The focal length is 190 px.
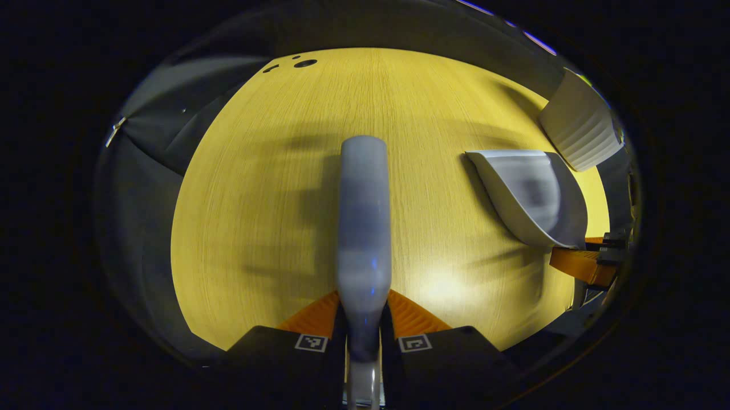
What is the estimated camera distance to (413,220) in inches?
7.09

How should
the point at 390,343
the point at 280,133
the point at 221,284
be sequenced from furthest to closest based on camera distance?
the point at 280,133 → the point at 221,284 → the point at 390,343

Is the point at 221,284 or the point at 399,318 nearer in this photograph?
the point at 399,318

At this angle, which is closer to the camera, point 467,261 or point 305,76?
point 467,261

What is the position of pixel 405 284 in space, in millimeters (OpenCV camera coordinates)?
(40, 85, 162)

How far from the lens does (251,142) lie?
0.664 feet

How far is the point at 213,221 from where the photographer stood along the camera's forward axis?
0.553 ft

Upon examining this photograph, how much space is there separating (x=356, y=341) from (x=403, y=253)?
0.343 ft

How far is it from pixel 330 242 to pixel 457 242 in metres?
0.133

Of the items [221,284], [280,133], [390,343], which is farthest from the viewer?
[280,133]

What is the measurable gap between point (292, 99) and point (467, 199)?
0.307m

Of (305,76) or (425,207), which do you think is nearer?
(425,207)

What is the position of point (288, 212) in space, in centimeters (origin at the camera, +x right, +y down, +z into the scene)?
(-7.8, 0.4, 17.6)

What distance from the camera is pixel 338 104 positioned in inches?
8.87

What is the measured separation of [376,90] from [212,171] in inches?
11.33

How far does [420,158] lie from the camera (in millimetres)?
200

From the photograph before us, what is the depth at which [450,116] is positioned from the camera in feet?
0.733

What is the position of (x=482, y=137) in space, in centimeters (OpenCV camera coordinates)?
(17.8, -12.2, 21.5)

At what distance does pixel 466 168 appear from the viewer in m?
0.200

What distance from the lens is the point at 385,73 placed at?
0.847 ft

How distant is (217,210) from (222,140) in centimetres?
14.0

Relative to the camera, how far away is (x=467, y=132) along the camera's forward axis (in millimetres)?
214
